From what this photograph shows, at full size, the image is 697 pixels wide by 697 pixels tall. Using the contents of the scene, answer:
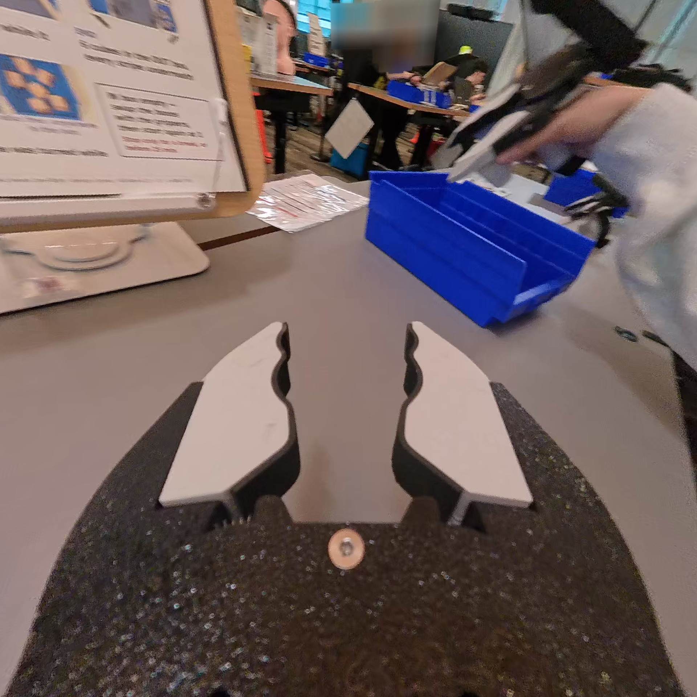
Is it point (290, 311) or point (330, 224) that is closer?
point (290, 311)

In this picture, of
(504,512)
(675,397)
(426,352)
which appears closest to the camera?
(504,512)

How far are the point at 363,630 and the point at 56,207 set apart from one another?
29.6 cm

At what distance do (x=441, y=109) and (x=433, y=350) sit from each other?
3805 mm

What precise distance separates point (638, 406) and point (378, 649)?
0.453 meters

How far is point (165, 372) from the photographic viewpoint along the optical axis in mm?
250

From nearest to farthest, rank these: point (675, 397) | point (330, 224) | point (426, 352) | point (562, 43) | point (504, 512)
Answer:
point (504, 512), point (426, 352), point (675, 397), point (330, 224), point (562, 43)

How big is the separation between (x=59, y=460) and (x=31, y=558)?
56mm

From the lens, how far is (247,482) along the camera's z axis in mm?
63

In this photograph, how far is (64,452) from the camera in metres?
0.194

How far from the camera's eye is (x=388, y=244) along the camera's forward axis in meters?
0.476

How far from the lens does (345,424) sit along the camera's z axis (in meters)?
0.250

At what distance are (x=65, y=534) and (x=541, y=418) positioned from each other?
1.256 ft

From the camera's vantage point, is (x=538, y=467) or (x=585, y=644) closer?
(x=585, y=644)

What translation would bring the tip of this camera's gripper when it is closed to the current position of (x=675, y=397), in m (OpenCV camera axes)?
(0.412, 0.072, 0.226)

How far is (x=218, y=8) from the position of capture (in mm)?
250

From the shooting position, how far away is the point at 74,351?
248mm

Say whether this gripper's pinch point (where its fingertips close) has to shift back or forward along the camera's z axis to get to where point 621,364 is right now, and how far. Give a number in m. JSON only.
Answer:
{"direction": "forward", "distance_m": 0.256}

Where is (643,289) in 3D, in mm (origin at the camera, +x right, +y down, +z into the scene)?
(316, -63, 313)

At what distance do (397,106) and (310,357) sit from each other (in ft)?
11.908

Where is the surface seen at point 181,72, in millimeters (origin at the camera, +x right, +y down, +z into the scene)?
(-140, -231, 244)

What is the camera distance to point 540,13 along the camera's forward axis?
10.20 inches

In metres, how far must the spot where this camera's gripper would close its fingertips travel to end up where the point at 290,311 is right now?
0.210

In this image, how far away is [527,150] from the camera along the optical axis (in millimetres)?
322

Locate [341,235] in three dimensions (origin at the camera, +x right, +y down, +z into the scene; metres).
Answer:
(-0.012, -0.197, 0.508)

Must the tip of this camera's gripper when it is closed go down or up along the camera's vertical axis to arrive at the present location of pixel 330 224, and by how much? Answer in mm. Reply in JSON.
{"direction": "up", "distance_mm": 215}

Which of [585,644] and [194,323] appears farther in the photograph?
[194,323]
